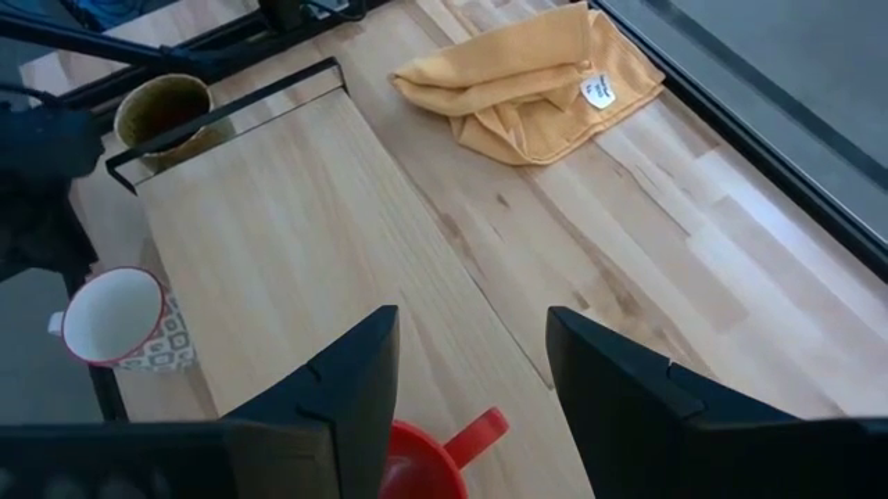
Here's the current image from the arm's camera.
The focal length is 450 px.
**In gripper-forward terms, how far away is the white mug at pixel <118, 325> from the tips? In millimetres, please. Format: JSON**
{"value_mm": 232}

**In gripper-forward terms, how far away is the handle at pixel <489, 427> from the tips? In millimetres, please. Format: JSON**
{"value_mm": 79}

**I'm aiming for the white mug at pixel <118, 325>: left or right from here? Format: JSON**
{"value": "left"}

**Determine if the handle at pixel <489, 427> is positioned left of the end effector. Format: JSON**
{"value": false}

